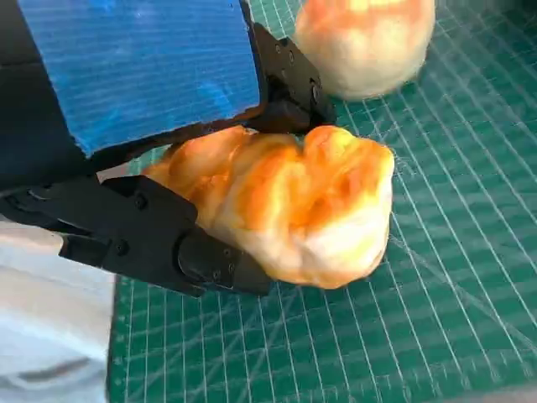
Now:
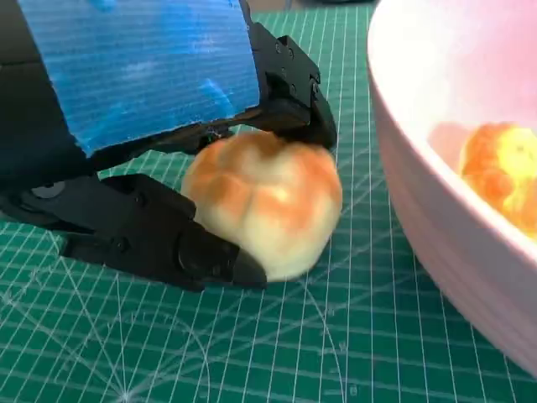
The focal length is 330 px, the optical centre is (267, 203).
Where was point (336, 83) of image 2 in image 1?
out of view
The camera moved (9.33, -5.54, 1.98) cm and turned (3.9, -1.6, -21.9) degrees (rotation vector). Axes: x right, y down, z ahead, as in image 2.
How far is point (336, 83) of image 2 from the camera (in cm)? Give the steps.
In image 1: out of view, so can't triangulate
Depth ≈ 24.4 cm
